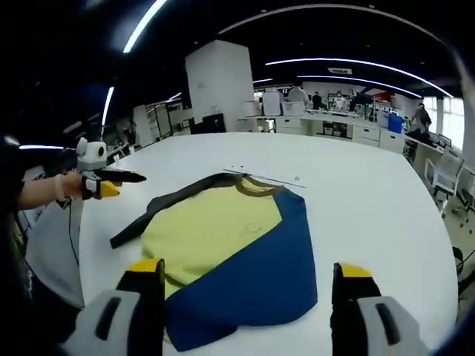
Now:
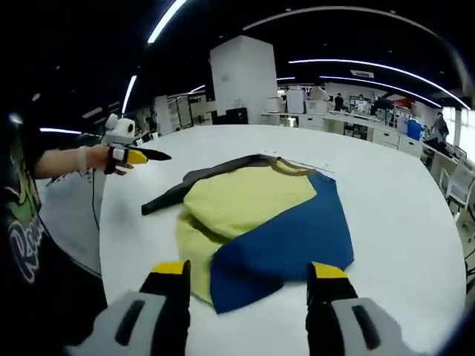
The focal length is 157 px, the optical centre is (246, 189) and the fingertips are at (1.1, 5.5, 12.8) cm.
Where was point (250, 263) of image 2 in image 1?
[204, 313]
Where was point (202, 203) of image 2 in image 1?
[158, 242]
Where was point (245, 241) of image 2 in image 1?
[200, 286]
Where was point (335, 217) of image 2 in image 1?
[300, 249]
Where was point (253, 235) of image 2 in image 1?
[209, 278]
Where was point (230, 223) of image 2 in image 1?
[184, 266]
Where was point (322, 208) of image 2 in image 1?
[287, 237]
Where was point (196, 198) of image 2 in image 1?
[152, 235]
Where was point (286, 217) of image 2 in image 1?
[246, 253]
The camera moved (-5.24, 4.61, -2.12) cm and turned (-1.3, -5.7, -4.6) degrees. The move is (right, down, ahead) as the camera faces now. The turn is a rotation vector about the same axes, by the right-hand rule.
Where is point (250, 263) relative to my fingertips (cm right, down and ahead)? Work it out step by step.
Match in image 1: (204, 313)
Lens distortion: too large to triangulate
Estimated depth ≈ 15.1 cm
Right of the camera ≈ 0.4 cm
Down from the camera ≈ 7.7 cm
From the fingertips = (right, down, depth) − fingertips = (0.4, 7.7, 15.1) − (1.1, 5.5, 12.8) = (-0.7, 2.2, 2.3) cm
Between the fingers? no
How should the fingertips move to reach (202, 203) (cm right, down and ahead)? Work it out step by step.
Match in image 1: (158, 242)
Lens distortion: too large to triangulate
Estimated depth ≈ 24.7 cm
Right of the camera = (x − centre x) × depth ÷ focal length = (202 − 246) × 24.7 ÷ 157 = -6.9 cm
Down from the camera = (y − centre y) × depth ÷ focal length = (203 − 189) × 24.7 ÷ 157 = 2.2 cm
From the fingertips = (right, down, depth) − fingertips = (-6.9, 2.2, 24.7) − (1.1, 5.5, 12.8) = (-8.0, -3.3, 11.9) cm
Between the fingers? no
